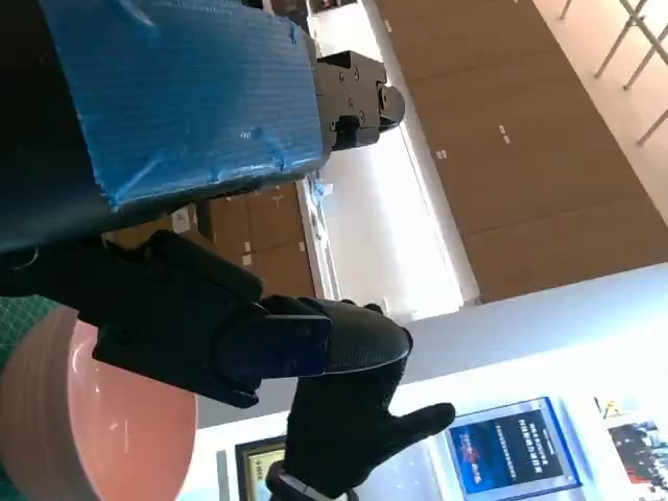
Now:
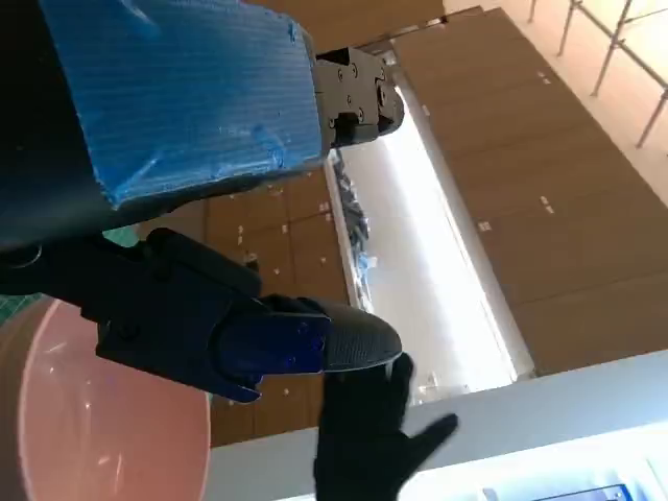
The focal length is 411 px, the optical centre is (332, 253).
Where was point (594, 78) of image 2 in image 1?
[563, 0]
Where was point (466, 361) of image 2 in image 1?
[416, 288]
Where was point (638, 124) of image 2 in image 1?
[600, 53]
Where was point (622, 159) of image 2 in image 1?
[581, 89]
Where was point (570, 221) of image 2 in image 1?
[525, 152]
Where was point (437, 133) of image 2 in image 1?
[400, 53]
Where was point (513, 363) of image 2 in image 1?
[460, 290]
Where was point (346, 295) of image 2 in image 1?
[301, 226]
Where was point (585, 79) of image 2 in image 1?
[554, 1]
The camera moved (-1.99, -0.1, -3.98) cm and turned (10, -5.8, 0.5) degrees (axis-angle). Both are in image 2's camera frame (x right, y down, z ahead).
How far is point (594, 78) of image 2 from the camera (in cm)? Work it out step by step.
Same point in image 1: (563, 0)
Lens distortion: small
Corrected for the turn = (563, 0) rotated by (-10, 5.8, -0.5) degrees = (595, 76)
Parallax in y = 76 - 78 = -2 px, too small to triangulate
Estimated depth ~ 293.9 cm
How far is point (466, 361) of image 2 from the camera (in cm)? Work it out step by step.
Same point in image 1: (416, 288)
Lens distortion: small
Corrected for the turn = (416, 288) rotated by (-10, 5.8, -0.5) degrees = (465, 363)
Parallax in y = 363 - 361 = 2 px, too small to triangulate
Estimated depth ~ 207.5 cm
